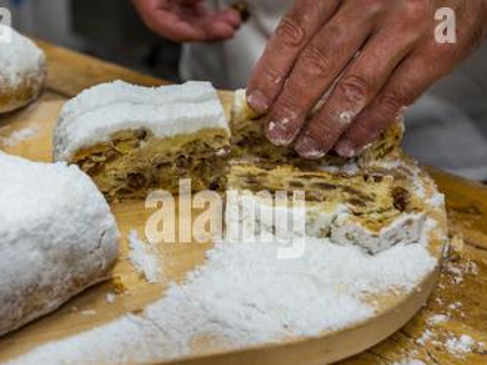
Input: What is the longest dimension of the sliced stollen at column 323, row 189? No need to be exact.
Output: Approximately 5 inches
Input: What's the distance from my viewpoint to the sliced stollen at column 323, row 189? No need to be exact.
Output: Approximately 28 inches
